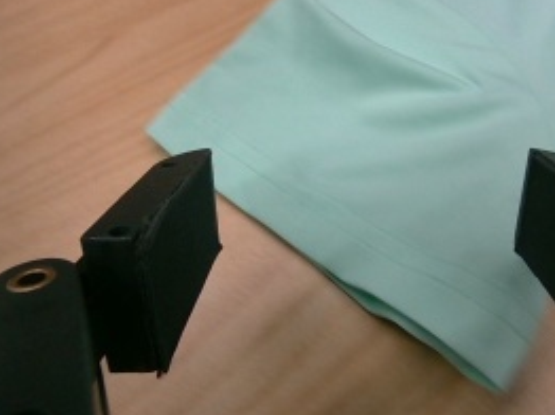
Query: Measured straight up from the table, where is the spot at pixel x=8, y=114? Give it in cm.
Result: Around 0.0 centimeters
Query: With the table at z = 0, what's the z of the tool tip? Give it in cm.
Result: Around 2.5 centimeters
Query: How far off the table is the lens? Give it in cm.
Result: Around 12.3 centimeters
